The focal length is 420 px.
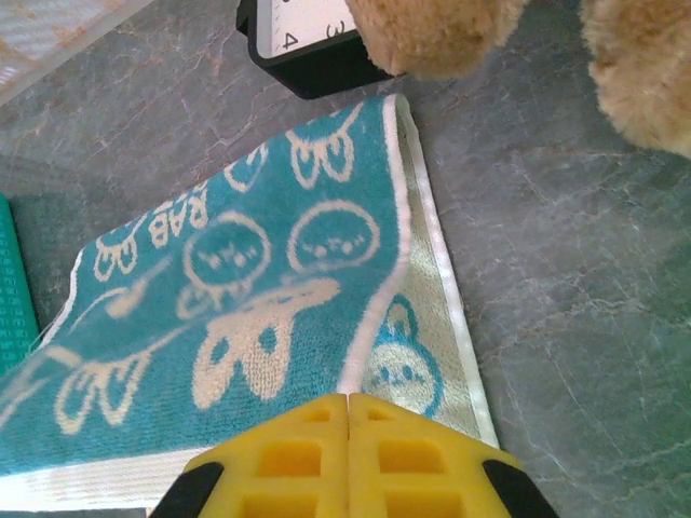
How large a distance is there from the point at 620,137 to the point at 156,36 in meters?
0.341

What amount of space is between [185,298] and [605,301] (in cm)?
23.2

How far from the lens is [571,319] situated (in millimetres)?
183

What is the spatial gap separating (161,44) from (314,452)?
362mm

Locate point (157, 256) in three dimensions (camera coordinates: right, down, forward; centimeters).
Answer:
(-13.5, 0.1, 29.4)

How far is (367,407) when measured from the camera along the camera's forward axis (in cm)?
8.3

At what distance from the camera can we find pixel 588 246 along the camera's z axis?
18.2 centimetres

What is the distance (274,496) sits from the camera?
58 mm

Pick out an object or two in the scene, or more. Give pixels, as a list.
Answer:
- towel [249,313]

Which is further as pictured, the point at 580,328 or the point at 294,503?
the point at 580,328

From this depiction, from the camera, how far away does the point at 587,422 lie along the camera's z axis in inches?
6.99

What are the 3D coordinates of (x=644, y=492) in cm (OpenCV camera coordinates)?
(11.7, 9.5, 16.7)

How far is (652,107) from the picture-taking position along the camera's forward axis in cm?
11.4

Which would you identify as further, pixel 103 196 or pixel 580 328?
pixel 103 196

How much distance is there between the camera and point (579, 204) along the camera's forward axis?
0.185 m

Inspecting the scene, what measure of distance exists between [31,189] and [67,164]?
6.2 centimetres

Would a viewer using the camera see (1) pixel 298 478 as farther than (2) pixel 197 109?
No

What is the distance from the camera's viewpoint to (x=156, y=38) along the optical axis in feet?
1.111
